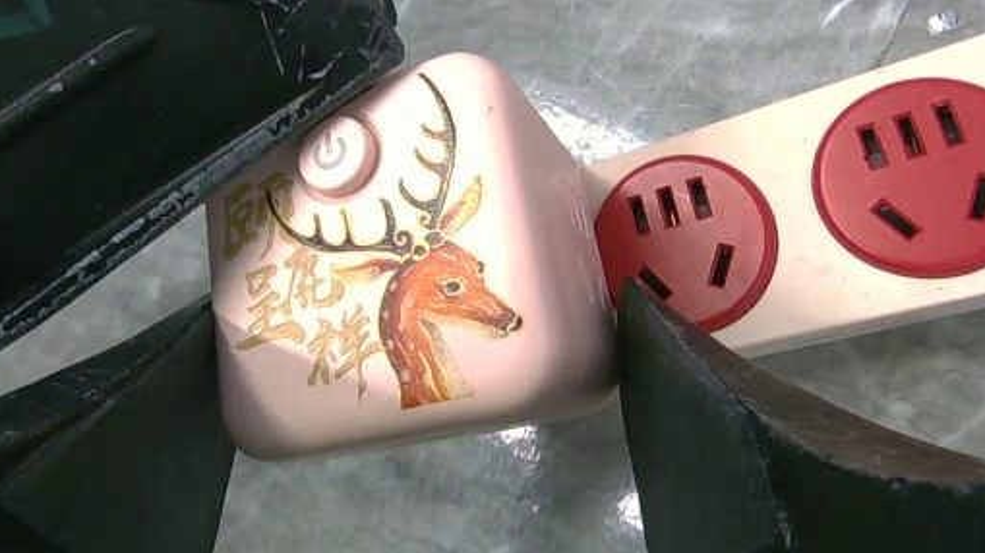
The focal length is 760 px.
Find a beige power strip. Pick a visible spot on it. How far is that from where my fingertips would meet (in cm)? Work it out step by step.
Where the fingertips would meet: at (434, 305), depth ≈ 14.9 cm
Beige power strip: at (823, 292), depth ≈ 13.2 cm
Ahead = object depth - fingertip depth = 13.2 - 14.9 = -1.7 cm
Right of the fingertips ≈ 6.8 cm
Down from the fingertips ≈ -0.4 cm
Total distance = √(ahead² + right² + down²) = √((-1.7)² + 6.8² + (-0.4)²) = 7.0 cm
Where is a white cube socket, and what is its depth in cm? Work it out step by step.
Location: (411, 287)
Edges: (374, 88), (430, 437)
Apparent span = √((430 - 374)² + (437 - 88)²) = 353 px
True span ≈ 5.2 cm
Distance from the camera = focal length · true span / apparent span = 760 · 5.2 / 353 = 11.2 cm
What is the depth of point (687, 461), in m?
0.10
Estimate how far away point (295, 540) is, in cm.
20.5
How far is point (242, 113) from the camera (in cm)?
10.6
